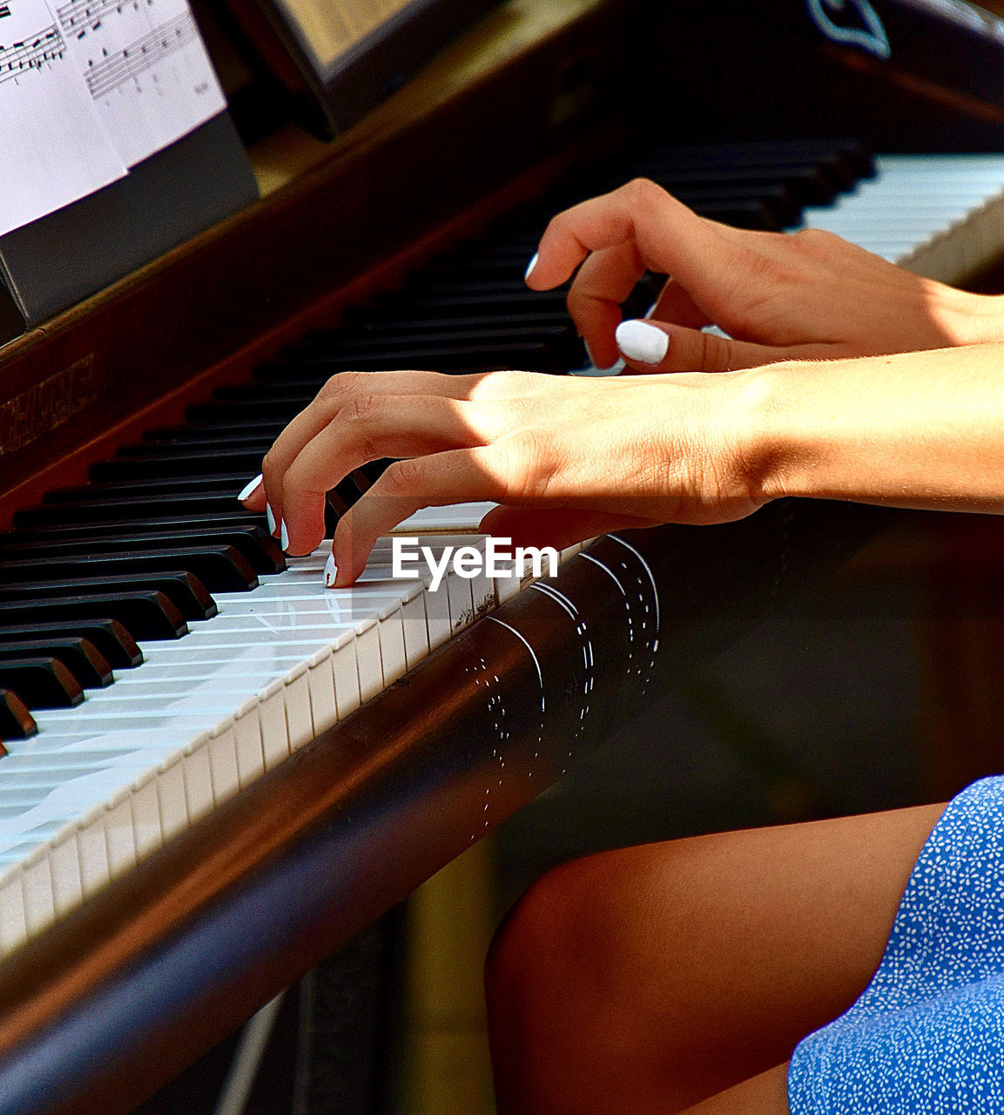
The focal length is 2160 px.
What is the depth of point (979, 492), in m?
0.563
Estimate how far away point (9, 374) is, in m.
0.647
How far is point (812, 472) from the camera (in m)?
0.581
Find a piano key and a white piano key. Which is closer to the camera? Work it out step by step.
Piano key: at (139, 510), depth: about 65.4 cm
White piano key: at (322, 690), depth: about 56.9 cm
Compare the depths: 56.9 < 65.4
Closer: white piano key
